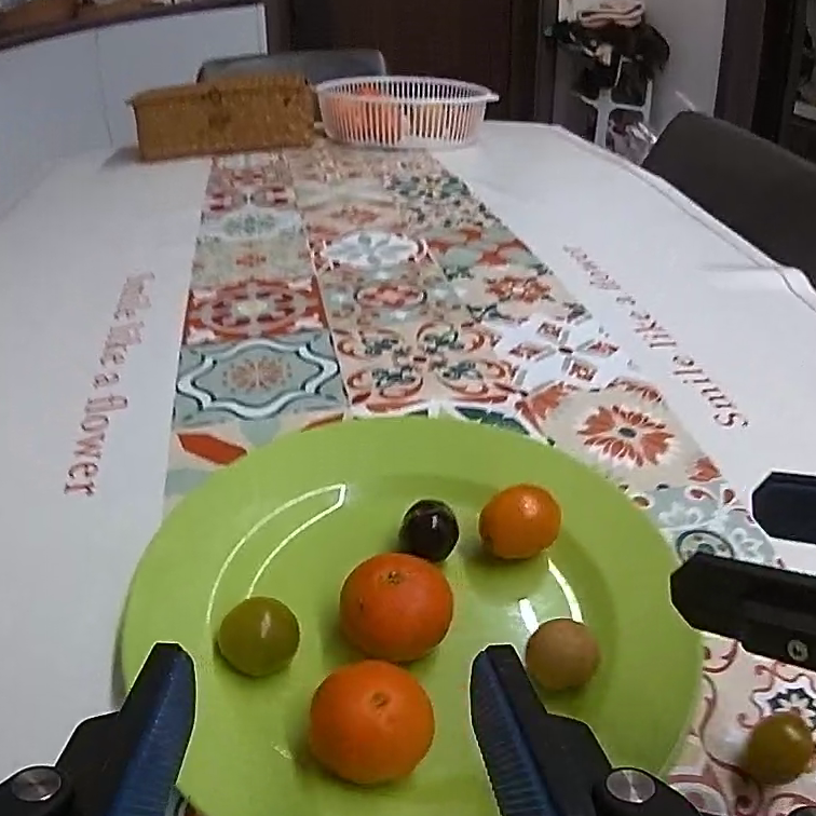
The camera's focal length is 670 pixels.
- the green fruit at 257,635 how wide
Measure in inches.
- Something like 1.1 inches.
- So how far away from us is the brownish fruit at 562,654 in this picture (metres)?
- Roughly 0.215 metres.
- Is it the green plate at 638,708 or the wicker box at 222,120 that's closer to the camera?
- I'd say the green plate.
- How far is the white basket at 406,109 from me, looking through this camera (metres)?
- About 0.811 metres from the camera.
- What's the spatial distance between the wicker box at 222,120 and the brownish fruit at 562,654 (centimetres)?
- Around 86.1 centimetres, point to point.
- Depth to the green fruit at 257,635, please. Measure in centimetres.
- Estimated at 22.7 centimetres.
